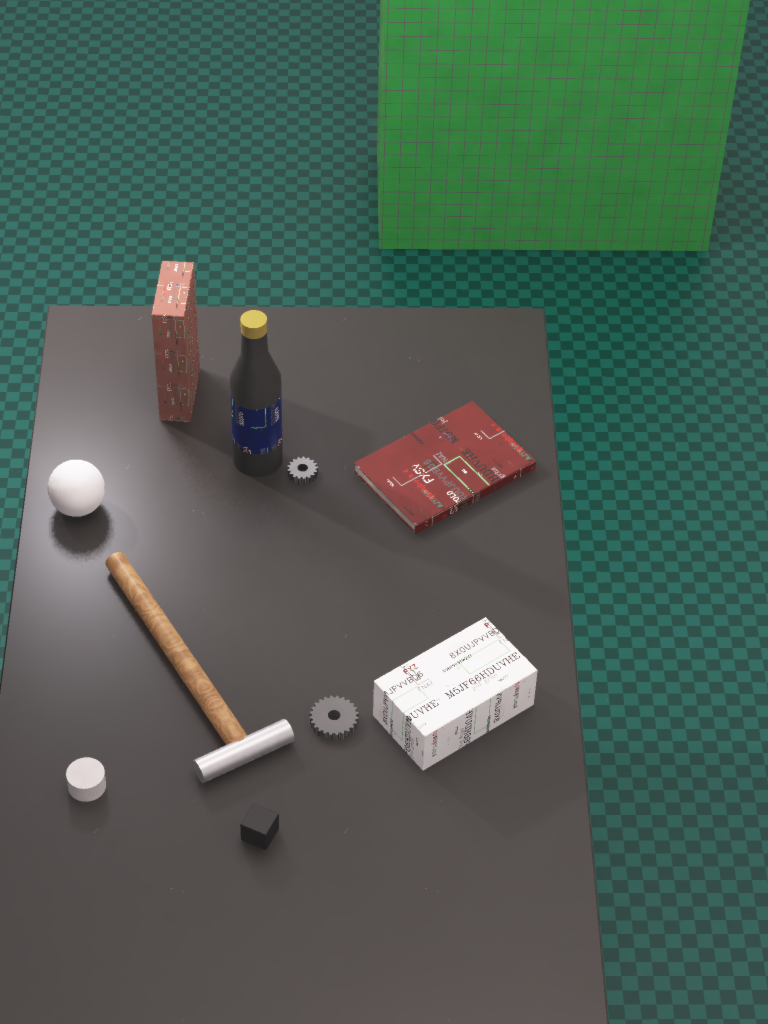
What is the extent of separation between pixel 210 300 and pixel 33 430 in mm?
1213

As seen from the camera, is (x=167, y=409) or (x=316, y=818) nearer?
(x=316, y=818)

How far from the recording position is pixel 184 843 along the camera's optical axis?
7.683 feet

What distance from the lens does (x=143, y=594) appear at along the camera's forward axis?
8.316 ft

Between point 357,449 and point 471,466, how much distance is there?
0.144 meters

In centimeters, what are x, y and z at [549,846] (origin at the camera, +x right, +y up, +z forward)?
(17.4, -35.1, 234.9)

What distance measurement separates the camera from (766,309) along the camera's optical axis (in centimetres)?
392.9

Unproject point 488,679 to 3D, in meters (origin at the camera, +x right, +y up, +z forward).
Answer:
(0.113, -0.181, 2.416)

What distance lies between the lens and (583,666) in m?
3.386

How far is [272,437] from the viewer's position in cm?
265.4

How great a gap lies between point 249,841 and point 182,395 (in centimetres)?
62.5

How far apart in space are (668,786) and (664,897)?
0.620 feet

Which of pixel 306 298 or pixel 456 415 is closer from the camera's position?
pixel 456 415

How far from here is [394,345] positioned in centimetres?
285.3

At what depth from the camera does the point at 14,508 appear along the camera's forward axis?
11.739 feet

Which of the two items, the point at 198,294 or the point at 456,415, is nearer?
the point at 456,415

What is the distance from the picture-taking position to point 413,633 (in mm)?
2537
